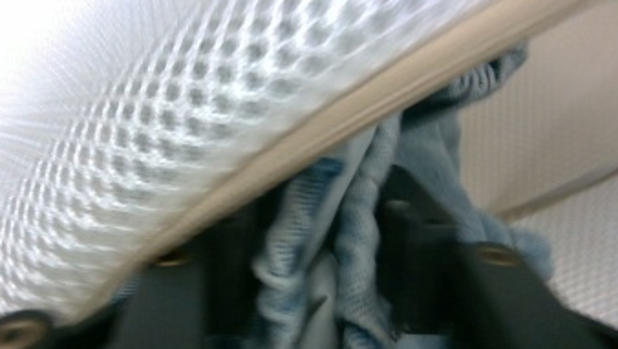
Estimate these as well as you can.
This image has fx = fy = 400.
How far away from the viewer does the point at (320, 265) sit?
about 0.080 m

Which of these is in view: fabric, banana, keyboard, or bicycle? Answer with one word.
Fabric

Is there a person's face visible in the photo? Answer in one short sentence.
No, there is no face visible.

how far between the point at (320, 265) and point (384, 17)
about 0.048 m

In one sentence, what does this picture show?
A blurry close-up shows crumpled blue fabric beside a white mesh surface with beige edging, with dark gripper parts at the bottom.

